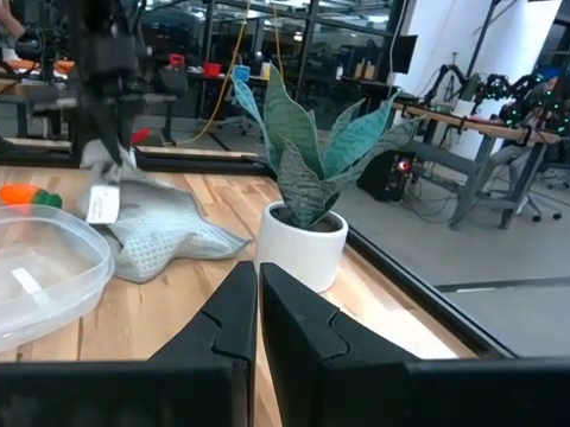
The plant pot at column 306, row 250 sits 31.5 cm from the gripper's fingertips.
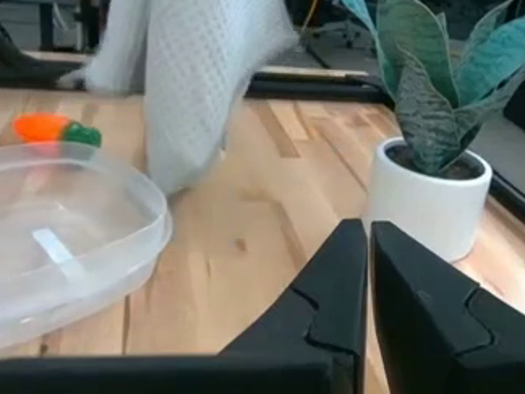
The white pot at column 431, row 205 sits 31.3 cm from the gripper's fingertips.
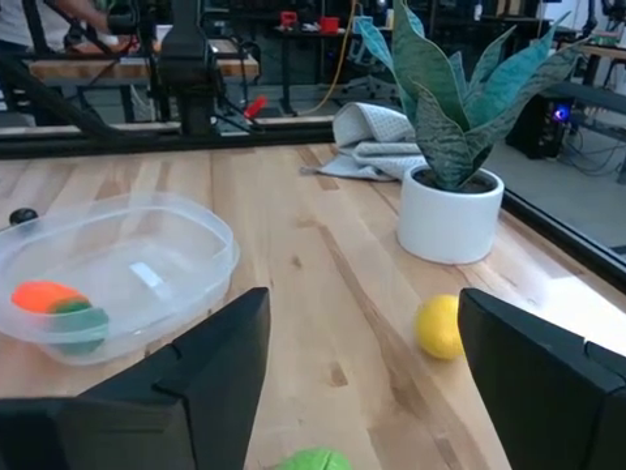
The white pot at column 446, row 219 sits 30.4 cm from the gripper's fingertips.
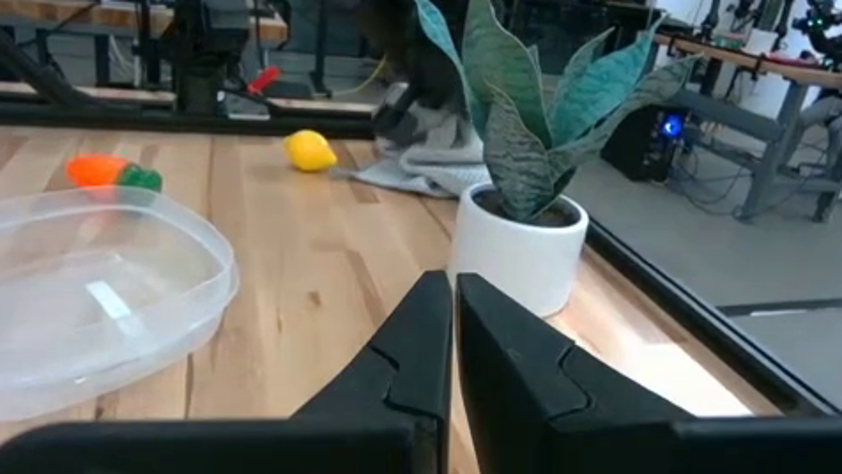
The white pot at column 522, row 255 sits 31.3 cm from the gripper's fingertips.
